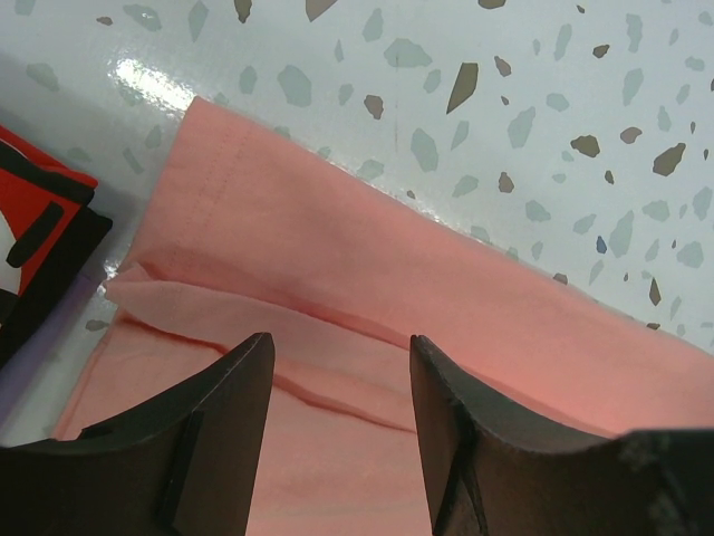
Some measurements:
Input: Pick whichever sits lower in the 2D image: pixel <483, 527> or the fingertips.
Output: pixel <483, 527>
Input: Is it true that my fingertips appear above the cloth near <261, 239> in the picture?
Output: no
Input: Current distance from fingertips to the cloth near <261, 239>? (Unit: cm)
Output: about 7.0 cm
